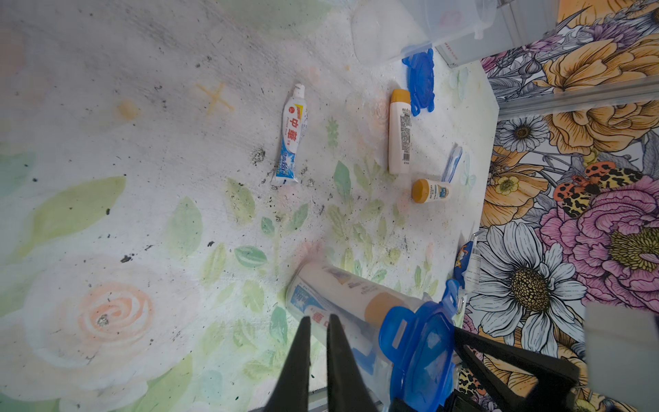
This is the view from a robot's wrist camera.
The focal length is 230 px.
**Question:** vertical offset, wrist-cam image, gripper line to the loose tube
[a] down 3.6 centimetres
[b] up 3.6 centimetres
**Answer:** [b]

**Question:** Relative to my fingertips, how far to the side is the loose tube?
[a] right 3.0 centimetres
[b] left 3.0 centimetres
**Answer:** [b]

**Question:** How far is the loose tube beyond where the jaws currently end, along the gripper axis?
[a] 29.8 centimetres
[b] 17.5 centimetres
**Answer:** [b]

